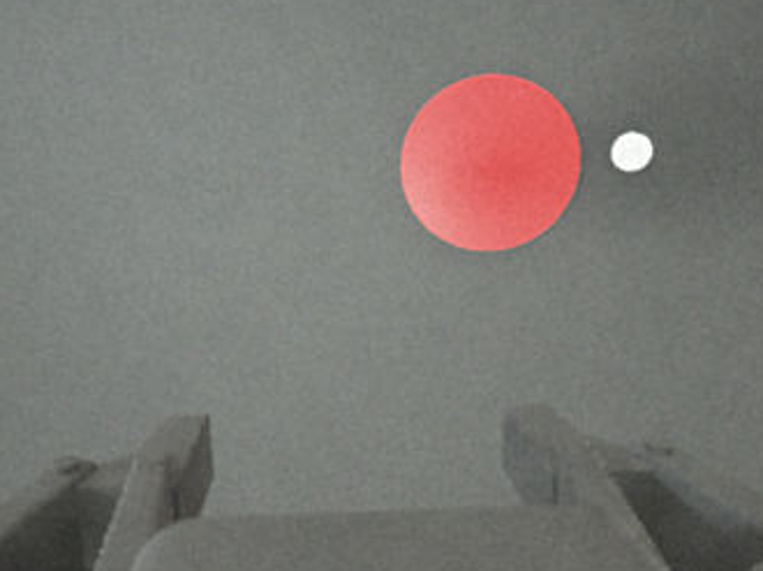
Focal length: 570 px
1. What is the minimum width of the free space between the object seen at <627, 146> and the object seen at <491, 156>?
0.017 m
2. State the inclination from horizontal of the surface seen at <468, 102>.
0 degrees
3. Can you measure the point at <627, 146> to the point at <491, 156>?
0.071 m
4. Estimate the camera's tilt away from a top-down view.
14 degrees
